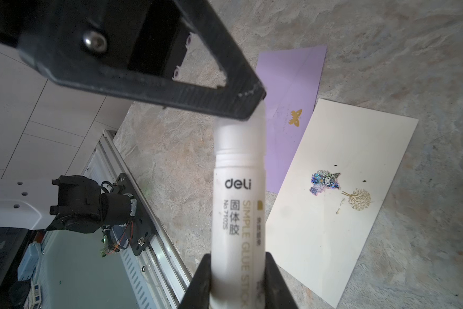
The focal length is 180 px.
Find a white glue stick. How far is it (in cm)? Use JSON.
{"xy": [237, 290], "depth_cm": 7.0}
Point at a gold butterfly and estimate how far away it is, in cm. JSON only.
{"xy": [295, 114], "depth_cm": 27.2}
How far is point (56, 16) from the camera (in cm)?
6.1
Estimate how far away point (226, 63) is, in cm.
6.8
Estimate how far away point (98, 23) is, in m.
0.07
